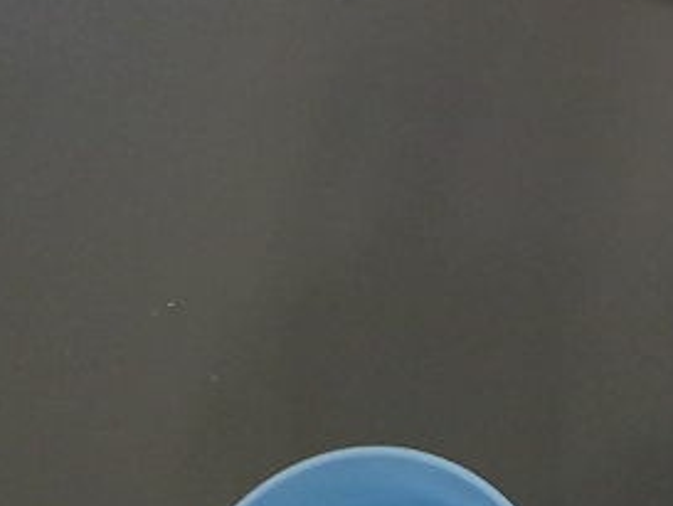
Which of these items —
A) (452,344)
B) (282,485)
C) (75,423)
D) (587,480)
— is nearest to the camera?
(282,485)

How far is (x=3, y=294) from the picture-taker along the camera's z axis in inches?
14.31

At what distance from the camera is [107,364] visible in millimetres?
344

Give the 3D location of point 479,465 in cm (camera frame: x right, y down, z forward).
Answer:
(3.8, 5.6, 30.2)

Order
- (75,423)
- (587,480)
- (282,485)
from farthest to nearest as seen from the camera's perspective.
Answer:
(75,423) > (587,480) > (282,485)

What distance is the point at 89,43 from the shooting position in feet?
1.283

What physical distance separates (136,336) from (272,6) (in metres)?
0.116

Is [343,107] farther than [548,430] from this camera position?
Yes

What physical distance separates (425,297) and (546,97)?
0.233 ft

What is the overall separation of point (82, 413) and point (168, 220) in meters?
0.061

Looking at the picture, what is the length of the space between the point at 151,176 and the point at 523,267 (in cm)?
12.3

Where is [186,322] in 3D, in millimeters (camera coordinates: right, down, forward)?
(-43, 20, 342)

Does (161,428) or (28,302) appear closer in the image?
(161,428)

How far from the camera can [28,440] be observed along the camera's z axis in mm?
342

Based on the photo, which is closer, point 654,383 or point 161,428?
point 654,383

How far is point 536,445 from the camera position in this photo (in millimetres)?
299

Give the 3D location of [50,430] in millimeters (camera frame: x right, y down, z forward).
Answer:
(-81, 50, 342)

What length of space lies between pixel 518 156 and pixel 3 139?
0.171 m

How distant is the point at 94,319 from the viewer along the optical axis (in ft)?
1.151

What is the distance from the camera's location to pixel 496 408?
1.002 feet

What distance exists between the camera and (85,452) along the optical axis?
0.336 meters

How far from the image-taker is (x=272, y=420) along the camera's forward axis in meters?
0.323

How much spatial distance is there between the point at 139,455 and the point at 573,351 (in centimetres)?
12.4
